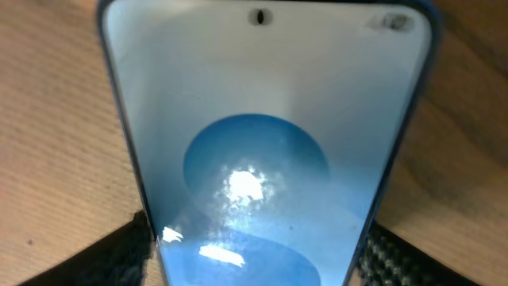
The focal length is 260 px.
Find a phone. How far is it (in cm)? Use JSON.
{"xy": [267, 87], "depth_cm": 6.7}
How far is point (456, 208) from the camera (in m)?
0.086
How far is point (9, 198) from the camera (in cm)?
10.7
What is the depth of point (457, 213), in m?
0.086
